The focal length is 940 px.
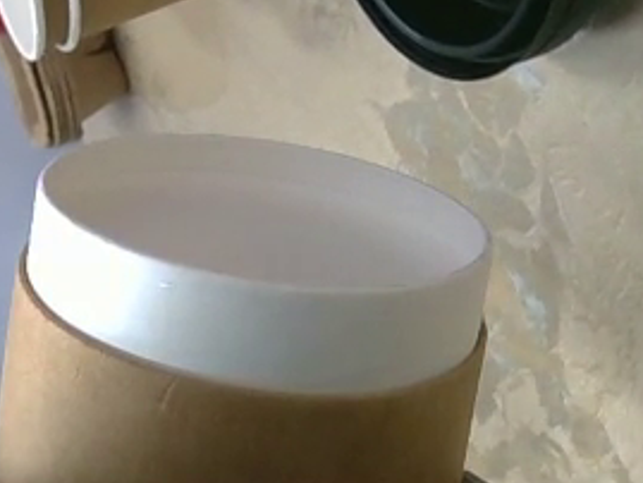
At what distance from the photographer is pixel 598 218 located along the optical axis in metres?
0.266

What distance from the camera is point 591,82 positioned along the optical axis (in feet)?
0.837

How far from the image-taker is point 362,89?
364 millimetres

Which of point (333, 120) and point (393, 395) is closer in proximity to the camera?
point (393, 395)

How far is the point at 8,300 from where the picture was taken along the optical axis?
90.9 centimetres

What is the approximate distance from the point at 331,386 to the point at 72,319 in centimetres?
3.1

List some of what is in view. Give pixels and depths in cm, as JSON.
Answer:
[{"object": "takeout coffee", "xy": [206, 481], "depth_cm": 10.6}]

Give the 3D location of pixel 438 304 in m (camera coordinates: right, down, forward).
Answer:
(0.013, 0.008, 0.111)

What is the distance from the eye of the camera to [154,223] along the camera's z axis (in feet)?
0.367

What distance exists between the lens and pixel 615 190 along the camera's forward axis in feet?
0.846

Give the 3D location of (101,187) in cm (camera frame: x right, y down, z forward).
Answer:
(-2.8, -0.7, 12.0)

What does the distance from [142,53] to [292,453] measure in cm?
53.0

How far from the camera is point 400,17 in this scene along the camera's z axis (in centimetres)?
26.2

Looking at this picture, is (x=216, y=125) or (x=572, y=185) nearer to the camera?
(x=572, y=185)

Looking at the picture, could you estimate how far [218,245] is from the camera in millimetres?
109

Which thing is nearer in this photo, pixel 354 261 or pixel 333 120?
pixel 354 261

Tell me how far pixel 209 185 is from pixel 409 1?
149 mm
